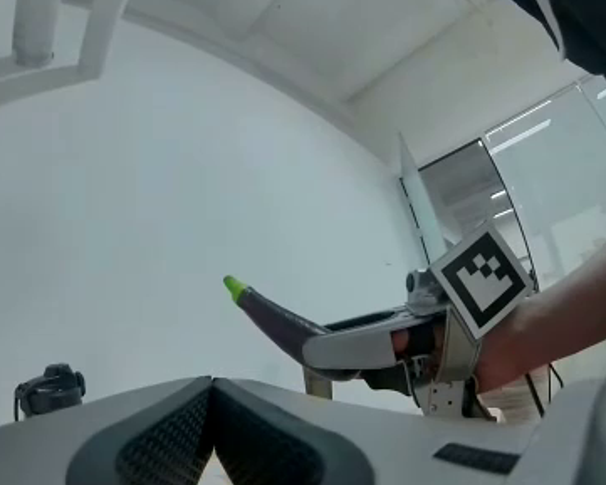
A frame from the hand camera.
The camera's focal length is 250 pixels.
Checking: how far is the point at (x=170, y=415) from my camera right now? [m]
Looks like 0.061 metres.
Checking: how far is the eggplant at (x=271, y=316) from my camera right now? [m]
Looks like 0.251 metres.
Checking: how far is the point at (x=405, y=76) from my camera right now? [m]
Looks like 2.705 metres.
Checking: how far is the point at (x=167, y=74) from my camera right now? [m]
Looks like 0.859 metres.
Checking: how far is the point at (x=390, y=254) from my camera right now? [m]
Looks like 1.895 metres.
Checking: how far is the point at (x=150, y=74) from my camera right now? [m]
Looks like 0.790 metres.
